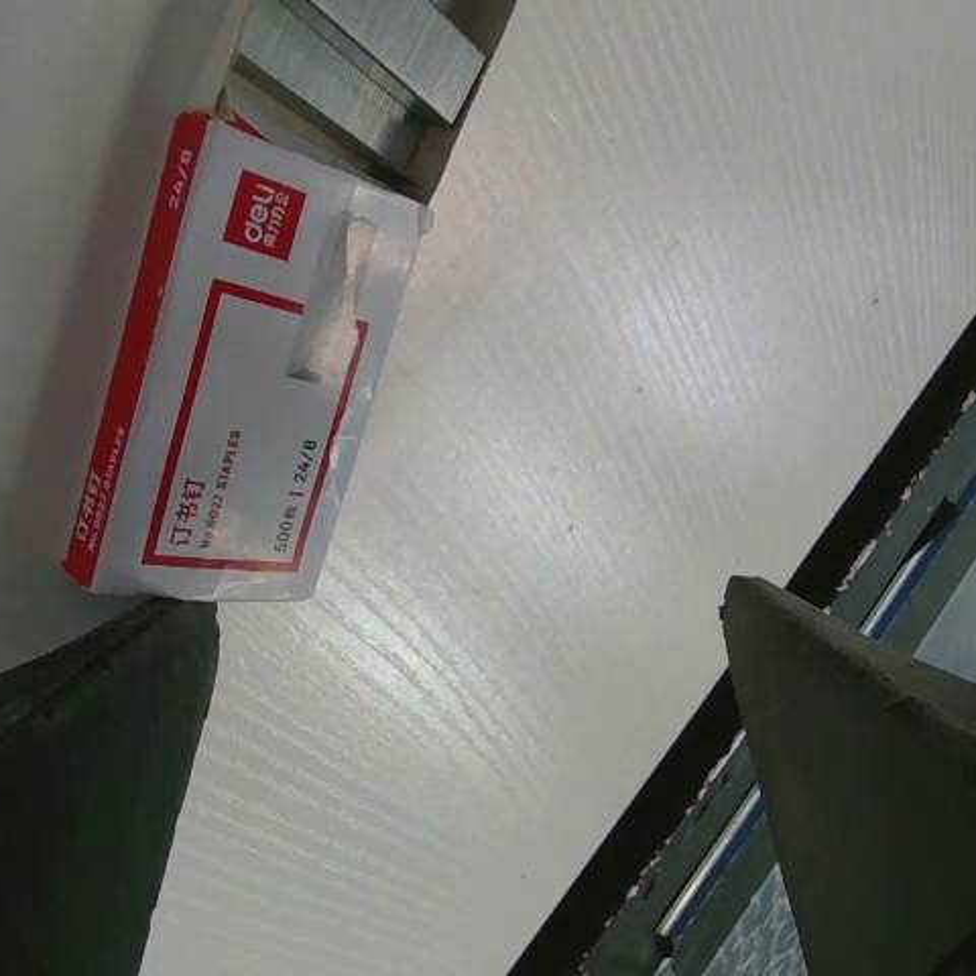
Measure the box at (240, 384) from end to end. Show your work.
True size ≈ 6.8 cm
Edge pixels: (180, 596), (305, 158)
Size in the image = √((305 - 180)² + (596 - 158)²) = 455 px
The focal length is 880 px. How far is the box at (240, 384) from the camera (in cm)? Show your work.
Depth = focal length · true size / size in the image = 880 · 6.8 / 455 = 13.2 cm
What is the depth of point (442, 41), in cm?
14.4
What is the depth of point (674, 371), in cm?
22.2
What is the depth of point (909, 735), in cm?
8.6
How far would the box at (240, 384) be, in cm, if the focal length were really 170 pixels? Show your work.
Depth = focal length · true size / size in the image = 170 · 6.8 / 455 = 2.5 cm
